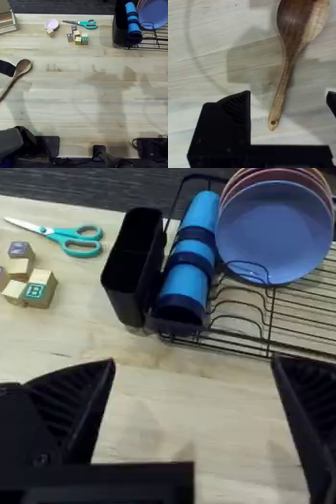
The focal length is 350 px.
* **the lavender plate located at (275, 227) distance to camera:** 20.8 inches.
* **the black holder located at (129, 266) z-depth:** 20.6 inches.
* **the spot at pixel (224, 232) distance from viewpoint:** 21.6 inches.
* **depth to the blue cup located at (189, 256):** 20.6 inches.
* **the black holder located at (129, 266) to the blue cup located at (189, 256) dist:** 3.6 inches.
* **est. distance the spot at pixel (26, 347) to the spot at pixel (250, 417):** 14.3 inches.
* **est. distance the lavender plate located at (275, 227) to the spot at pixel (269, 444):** 12.7 inches.
